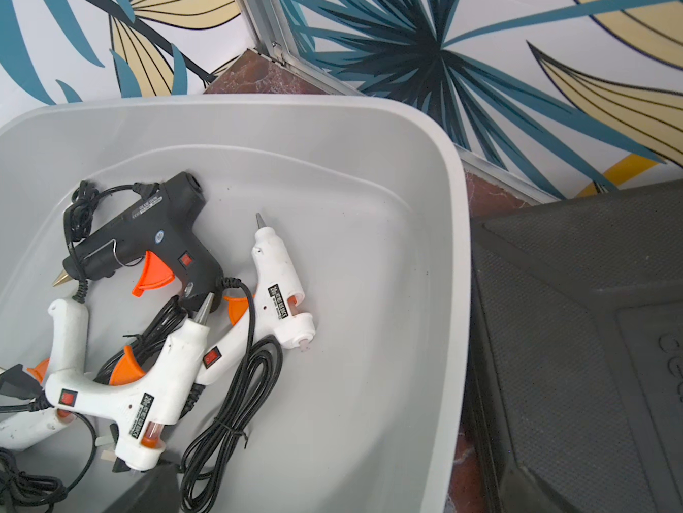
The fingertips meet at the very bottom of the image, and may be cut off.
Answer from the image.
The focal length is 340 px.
Q: Is the orange trigger near (157,275) inside 21 cm of the manipulator's finger tips? True or false?
A: false
